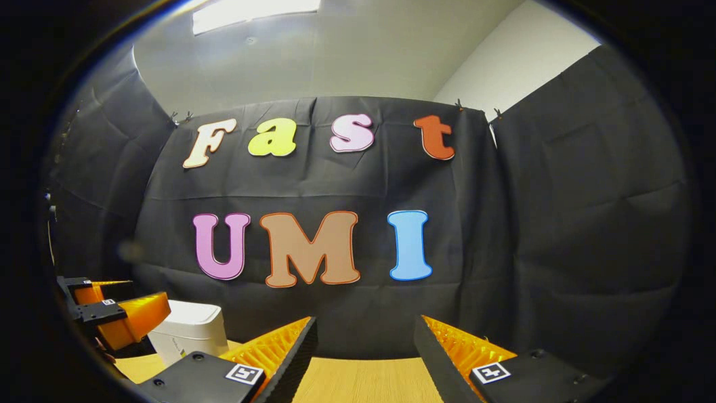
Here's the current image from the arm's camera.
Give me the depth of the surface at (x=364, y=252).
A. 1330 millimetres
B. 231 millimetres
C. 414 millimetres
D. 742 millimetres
D. 742 millimetres
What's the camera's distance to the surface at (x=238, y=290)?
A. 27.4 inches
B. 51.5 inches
A. 27.4 inches
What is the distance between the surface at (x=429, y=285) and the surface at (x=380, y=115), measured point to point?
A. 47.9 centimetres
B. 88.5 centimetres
B. 88.5 centimetres
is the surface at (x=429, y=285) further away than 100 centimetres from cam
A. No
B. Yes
A. No
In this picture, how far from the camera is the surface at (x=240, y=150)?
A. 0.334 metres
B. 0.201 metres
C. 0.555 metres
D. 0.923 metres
D. 0.923 metres
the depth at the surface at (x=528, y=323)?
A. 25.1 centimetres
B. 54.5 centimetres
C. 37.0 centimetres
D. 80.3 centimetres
B. 54.5 centimetres
